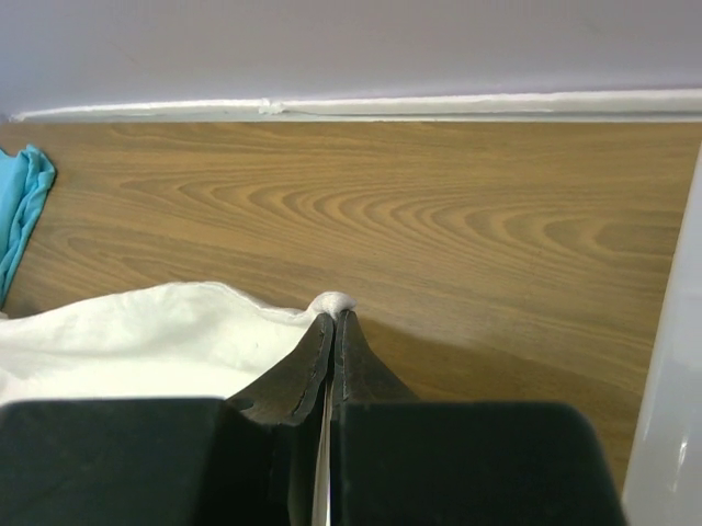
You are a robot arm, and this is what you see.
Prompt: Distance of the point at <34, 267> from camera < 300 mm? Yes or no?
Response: no

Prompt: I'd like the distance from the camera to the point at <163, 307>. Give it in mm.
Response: That's 290 mm.

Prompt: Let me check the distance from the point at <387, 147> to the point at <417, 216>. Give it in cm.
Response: ~5.6 cm

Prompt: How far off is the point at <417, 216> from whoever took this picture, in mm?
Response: Somewhere near 255 mm.

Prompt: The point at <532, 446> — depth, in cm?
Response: Roughly 3.1 cm.

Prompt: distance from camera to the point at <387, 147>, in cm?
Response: 28.0 cm from the camera.

